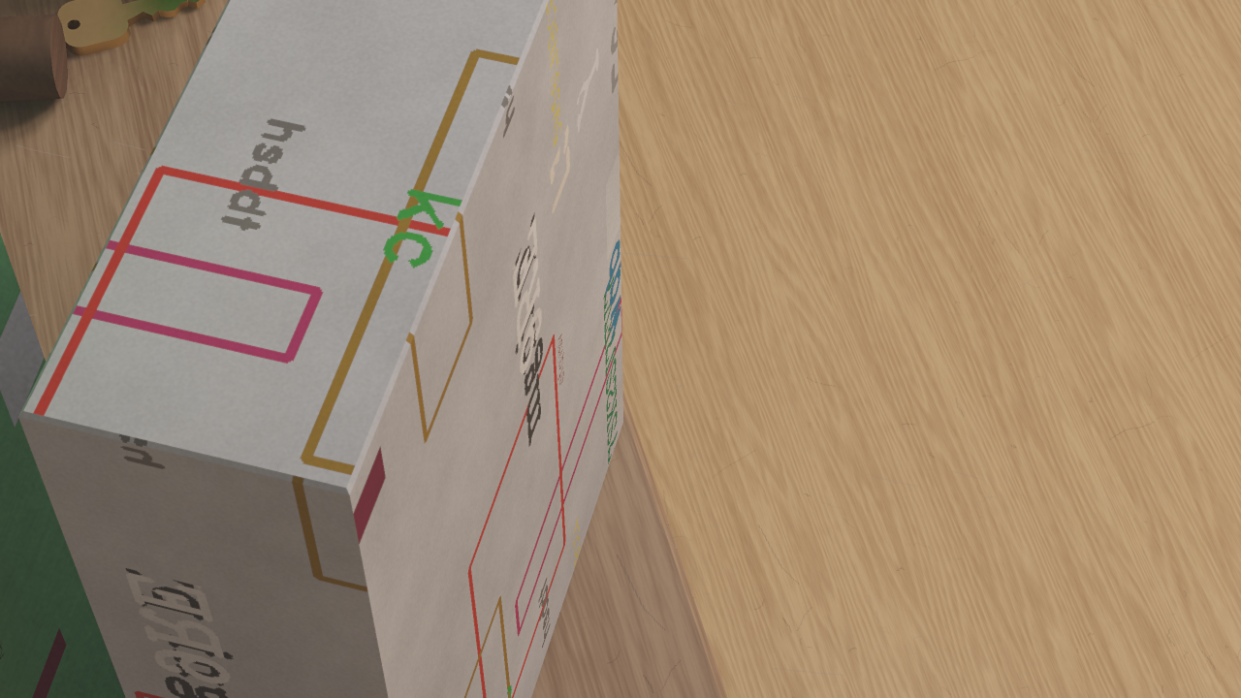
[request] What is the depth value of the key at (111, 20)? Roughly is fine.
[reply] 74 cm
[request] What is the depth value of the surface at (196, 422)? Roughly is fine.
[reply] 41 cm
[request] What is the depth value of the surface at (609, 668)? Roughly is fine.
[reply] 62 cm
